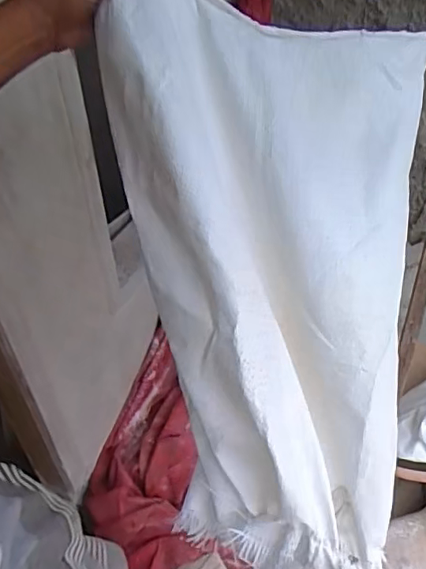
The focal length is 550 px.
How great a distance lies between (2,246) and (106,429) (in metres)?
0.592

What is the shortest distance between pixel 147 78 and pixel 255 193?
139 millimetres

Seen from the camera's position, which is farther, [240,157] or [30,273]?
[30,273]

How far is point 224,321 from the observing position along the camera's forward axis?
509 millimetres

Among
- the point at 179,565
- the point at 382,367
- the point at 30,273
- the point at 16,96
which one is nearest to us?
the point at 382,367

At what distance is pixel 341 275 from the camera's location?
51.4 centimetres

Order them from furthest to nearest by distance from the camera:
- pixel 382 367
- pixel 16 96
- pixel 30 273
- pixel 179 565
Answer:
pixel 179 565, pixel 30 273, pixel 16 96, pixel 382 367

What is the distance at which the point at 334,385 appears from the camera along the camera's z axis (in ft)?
1.690

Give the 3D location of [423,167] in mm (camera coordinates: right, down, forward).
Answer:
(557, -304, 1419)

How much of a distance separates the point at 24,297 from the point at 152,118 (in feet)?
1.688

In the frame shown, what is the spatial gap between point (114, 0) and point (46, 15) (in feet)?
0.197

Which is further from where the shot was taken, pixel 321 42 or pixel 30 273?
pixel 30 273

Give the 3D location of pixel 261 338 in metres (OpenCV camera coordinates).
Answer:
(0.046, 0.051, 0.506)

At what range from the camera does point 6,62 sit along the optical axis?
528 mm

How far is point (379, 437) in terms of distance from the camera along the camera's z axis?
0.514 meters

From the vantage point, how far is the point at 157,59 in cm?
52.6

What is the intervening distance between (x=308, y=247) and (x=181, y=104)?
177 millimetres

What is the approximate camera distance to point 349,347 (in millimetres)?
508

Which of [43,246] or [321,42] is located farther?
[43,246]

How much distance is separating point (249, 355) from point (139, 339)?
897 mm

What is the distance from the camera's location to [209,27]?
1.851ft

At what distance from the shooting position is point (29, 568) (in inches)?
14.86

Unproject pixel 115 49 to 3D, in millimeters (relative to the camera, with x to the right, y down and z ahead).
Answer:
(-87, -215, 545)
